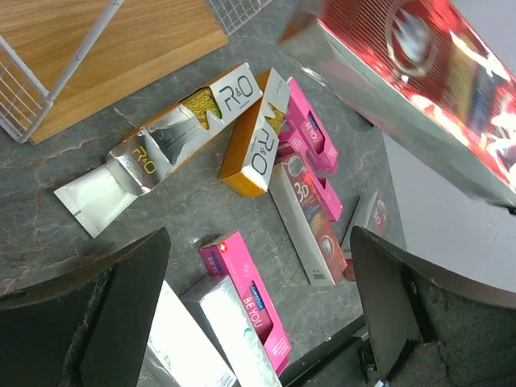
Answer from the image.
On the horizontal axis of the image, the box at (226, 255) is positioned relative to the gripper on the left.
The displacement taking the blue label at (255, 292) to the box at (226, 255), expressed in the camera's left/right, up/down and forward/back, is 1.1 inches left, 1.8 inches up and 0.9 inches back.
